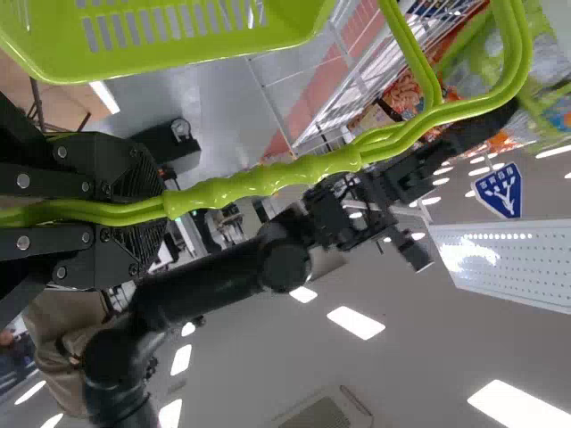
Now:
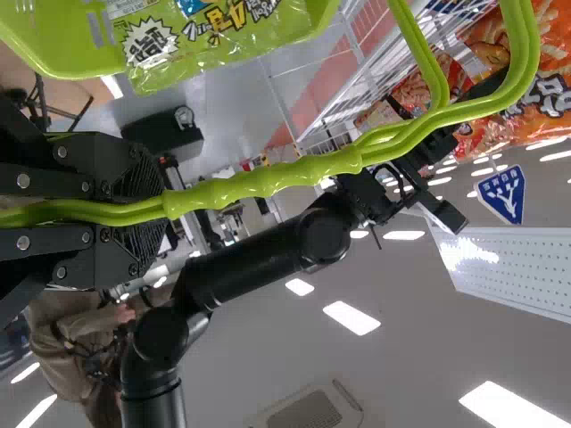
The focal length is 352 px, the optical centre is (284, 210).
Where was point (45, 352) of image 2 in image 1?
[50, 368]
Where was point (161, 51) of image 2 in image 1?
moved
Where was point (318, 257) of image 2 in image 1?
moved
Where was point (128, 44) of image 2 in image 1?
moved
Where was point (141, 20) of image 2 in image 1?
moved
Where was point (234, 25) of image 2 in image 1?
moved
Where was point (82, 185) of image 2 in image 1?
on the gripper
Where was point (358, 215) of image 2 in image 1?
moved
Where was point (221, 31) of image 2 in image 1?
moved
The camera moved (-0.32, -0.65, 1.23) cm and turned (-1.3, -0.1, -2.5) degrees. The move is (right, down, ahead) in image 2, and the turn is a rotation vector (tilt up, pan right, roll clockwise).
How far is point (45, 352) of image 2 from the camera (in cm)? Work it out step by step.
In image 1: (50, 368)
Lens distortion: small
Without the rotation = (50, 368) rotated by (1.3, 0.1, 2.5) degrees = (47, 348)
Shift in y = 348 − 352 = -4 px, too small to triangulate
Depth by eye ≈ 159.9 cm
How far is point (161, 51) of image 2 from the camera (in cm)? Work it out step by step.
In image 1: it moved, so can't triangulate
Depth by eye ≈ 31.1 cm
